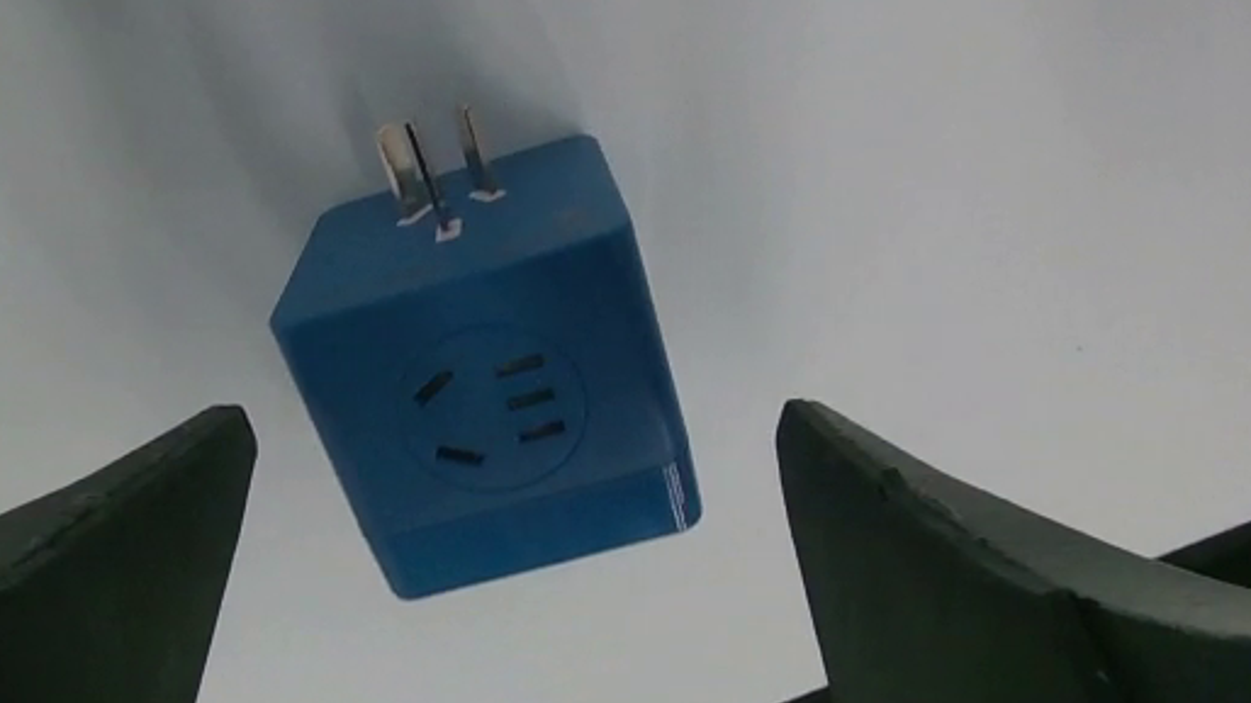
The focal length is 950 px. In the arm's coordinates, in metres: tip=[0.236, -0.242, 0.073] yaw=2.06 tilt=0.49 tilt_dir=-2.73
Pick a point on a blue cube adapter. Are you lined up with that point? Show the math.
Blue cube adapter: pixel (468, 329)
Spot straight below the gripper: (509, 407)
Offset right in the image ≈ -0.006 m
Offset up in the image ≈ 0.014 m
Image right, in the arm's axes = (cos(yaw), sin(yaw)) = (cos(2.06), sin(2.06)) = (-0.470, 0.883)
Image up, in the arm's axes = (-sin(yaw), cos(yaw)) = (-0.883, -0.470)
Move = offset right · image right + offset up · image up = -0.006 · (-0.470, 0.883) + 0.014 · (-0.883, -0.470) = (-0.010, -0.012) m
Target = tip + move = (0.236, -0.242) + (-0.010, -0.012) = (0.226, -0.254) m
Distance to move = √((-0.010)² + (-0.012)²) = 0.016 m
Lined up (within 0.02 m)? 0.016 < 0.02, so yes
